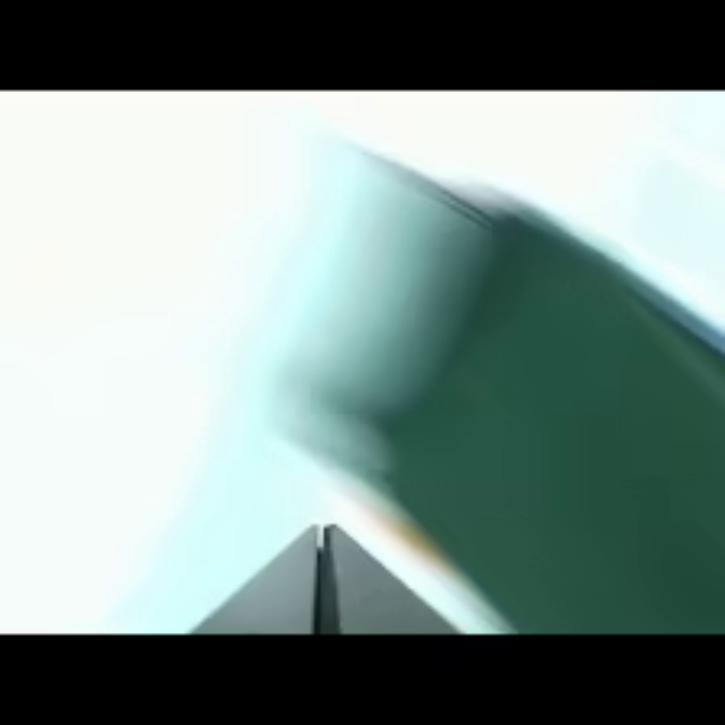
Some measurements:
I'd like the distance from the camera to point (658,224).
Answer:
The camera is 412mm from point (658,224).
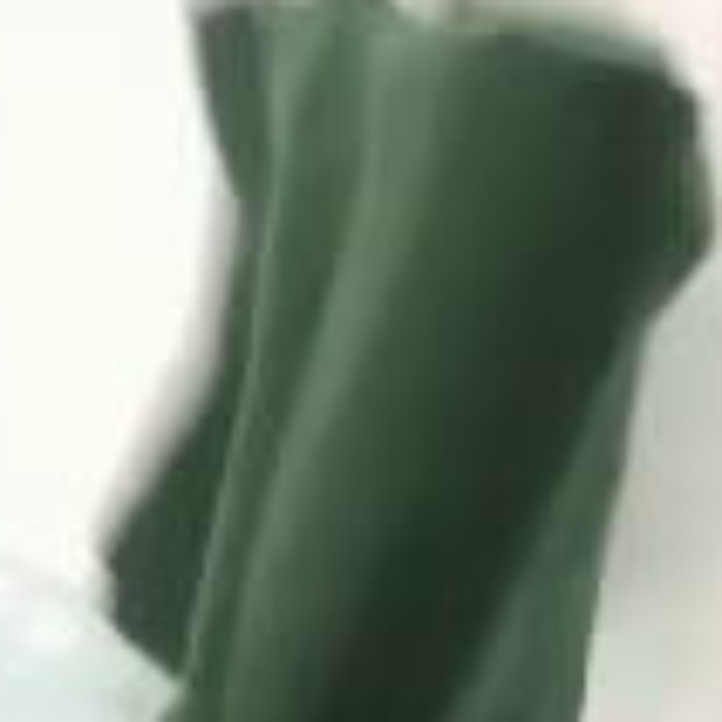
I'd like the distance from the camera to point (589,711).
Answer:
The camera is 362mm from point (589,711).
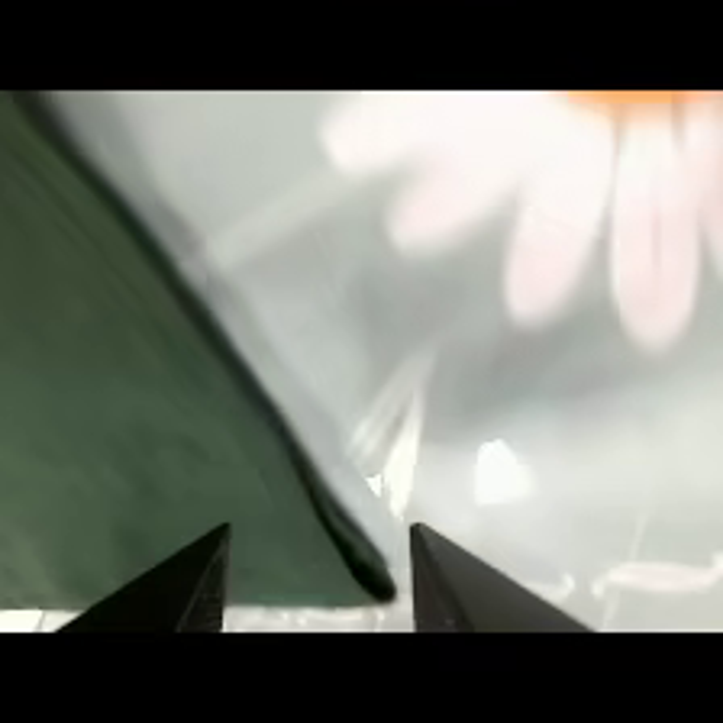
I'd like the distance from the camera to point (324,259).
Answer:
The camera is 181mm from point (324,259).
